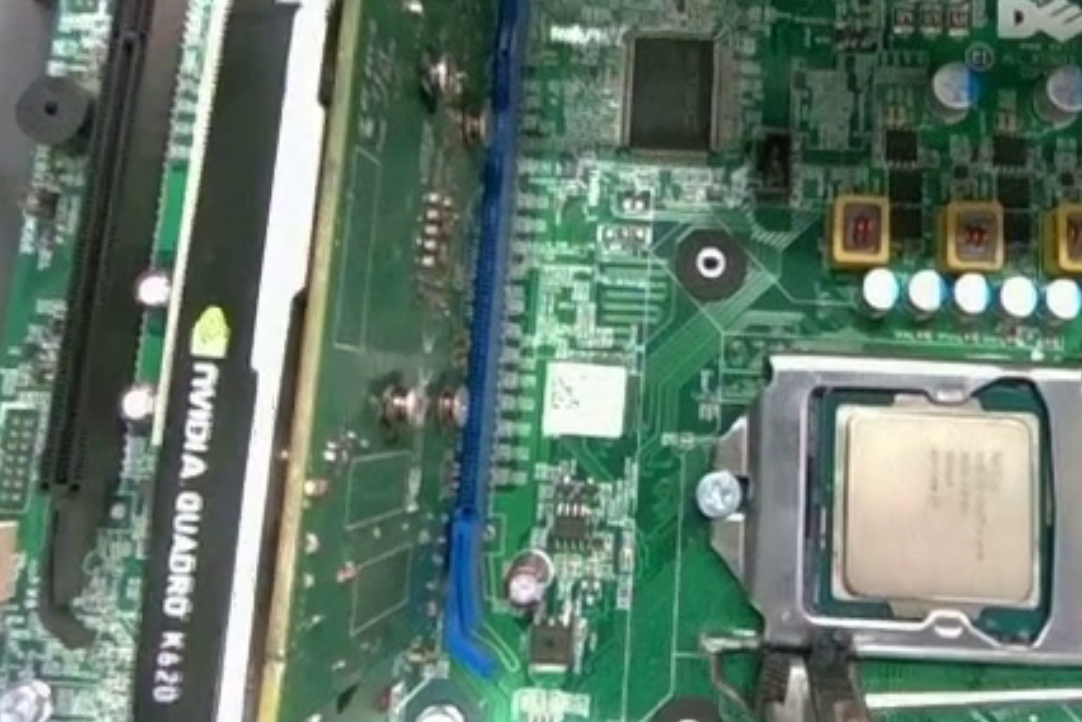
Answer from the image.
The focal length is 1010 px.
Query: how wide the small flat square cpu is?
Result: 32 millimeters
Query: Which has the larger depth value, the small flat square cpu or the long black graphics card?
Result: the small flat square cpu
